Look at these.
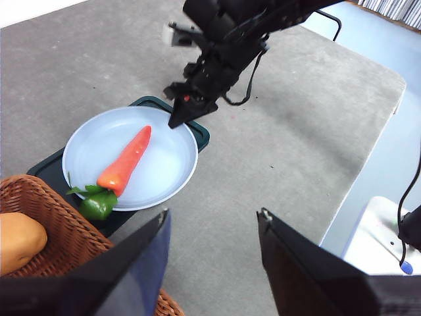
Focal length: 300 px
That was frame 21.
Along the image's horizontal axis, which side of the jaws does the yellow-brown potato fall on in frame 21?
Left.
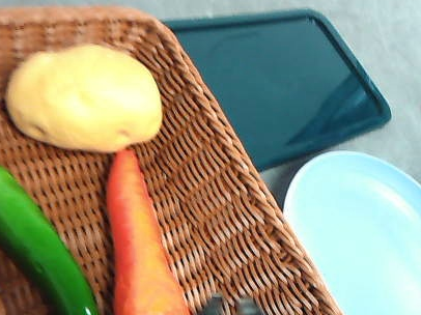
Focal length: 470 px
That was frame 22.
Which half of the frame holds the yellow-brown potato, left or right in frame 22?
Left.
